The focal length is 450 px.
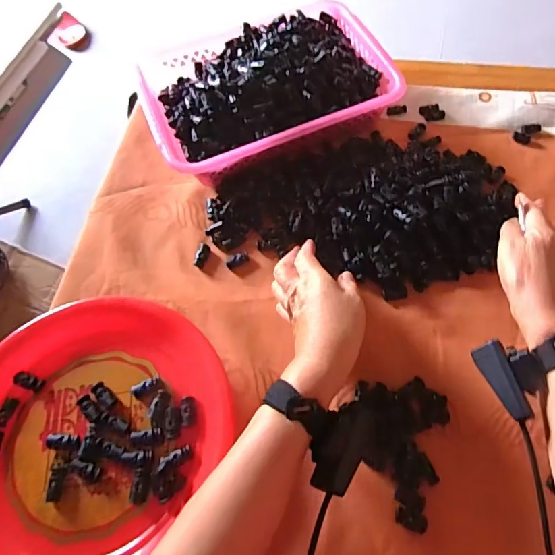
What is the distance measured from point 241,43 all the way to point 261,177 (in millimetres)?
192

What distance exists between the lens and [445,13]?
5.155 ft

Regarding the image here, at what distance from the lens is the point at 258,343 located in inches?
19.22

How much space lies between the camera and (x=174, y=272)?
53.1cm

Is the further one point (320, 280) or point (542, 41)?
point (542, 41)

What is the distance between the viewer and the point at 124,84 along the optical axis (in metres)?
1.524

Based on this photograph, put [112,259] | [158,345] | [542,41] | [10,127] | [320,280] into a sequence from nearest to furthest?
[320,280] < [158,345] < [112,259] < [10,127] < [542,41]

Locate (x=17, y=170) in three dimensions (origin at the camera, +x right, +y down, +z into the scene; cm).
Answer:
(-64.2, -27.5, 116.3)

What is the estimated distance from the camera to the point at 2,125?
750 millimetres

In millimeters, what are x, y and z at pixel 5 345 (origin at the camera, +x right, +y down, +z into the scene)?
(-256, 61, 463)

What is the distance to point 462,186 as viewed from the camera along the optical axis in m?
0.502

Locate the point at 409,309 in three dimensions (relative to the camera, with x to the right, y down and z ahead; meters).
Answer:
(0.147, 0.032, 0.491)

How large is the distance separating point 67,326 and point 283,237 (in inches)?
9.54

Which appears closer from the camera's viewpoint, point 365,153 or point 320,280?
point 320,280

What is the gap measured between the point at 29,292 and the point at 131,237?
1.436 ft

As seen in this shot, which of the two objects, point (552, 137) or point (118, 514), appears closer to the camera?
point (118, 514)

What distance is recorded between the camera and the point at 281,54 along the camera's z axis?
1.751 ft

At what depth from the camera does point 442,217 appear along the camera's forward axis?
1.595 feet

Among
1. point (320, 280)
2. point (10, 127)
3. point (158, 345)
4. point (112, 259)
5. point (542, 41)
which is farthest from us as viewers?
point (542, 41)

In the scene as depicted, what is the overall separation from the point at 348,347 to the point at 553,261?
219mm

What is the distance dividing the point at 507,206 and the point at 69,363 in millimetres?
515

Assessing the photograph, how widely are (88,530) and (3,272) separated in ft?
2.078

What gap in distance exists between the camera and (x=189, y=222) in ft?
1.825
